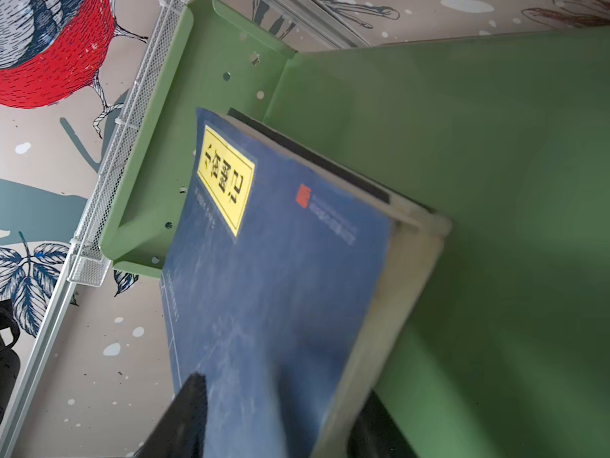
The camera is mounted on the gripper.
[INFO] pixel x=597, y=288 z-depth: 8.6 centimeters
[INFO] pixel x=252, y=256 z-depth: 11.8 centimeters
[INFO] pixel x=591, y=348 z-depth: 8.4 centimeters
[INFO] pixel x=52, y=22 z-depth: 45.7 centimeters
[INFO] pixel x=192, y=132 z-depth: 24.7 centimeters
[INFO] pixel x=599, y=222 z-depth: 8.7 centimeters
